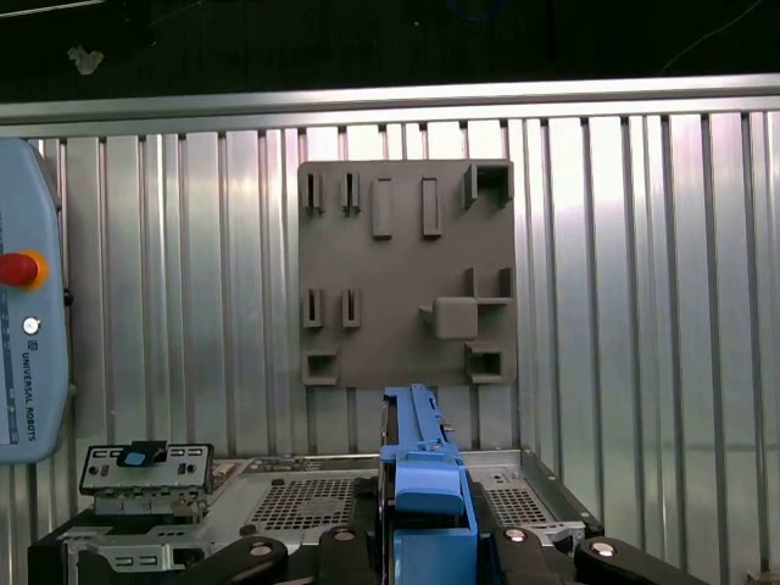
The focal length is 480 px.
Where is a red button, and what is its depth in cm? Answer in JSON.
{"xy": [17, 267], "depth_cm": 40.9}
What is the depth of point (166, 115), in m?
0.473
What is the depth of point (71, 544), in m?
0.302
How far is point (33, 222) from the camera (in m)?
0.427
